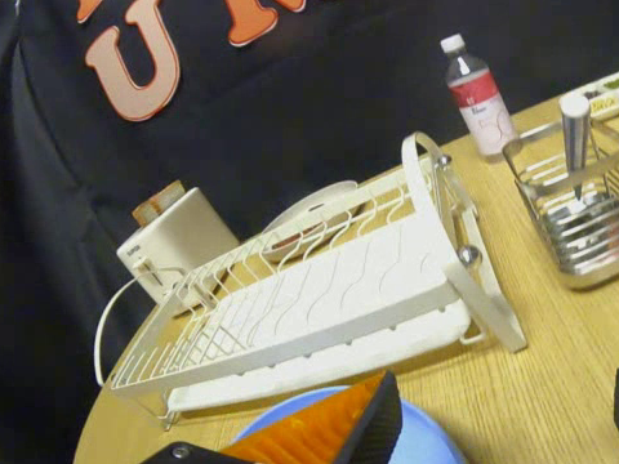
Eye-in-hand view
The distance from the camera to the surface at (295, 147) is 86.7 cm.
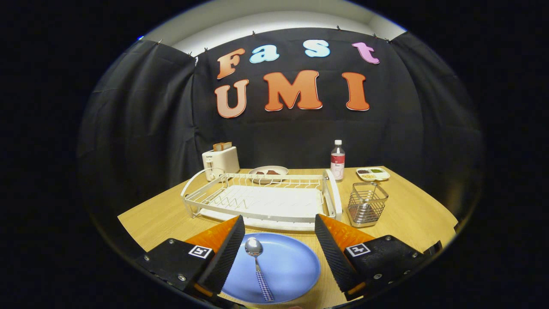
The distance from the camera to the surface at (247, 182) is 60.8 cm.
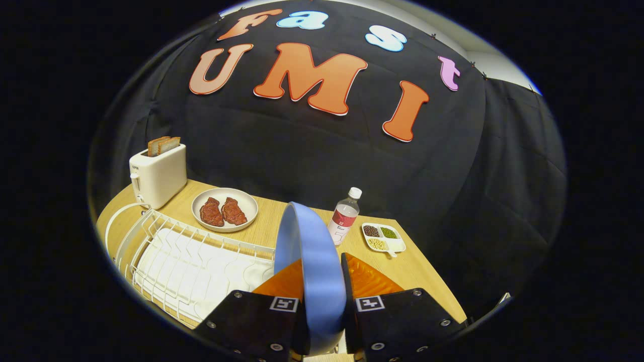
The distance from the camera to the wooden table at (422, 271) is 36.9 cm.
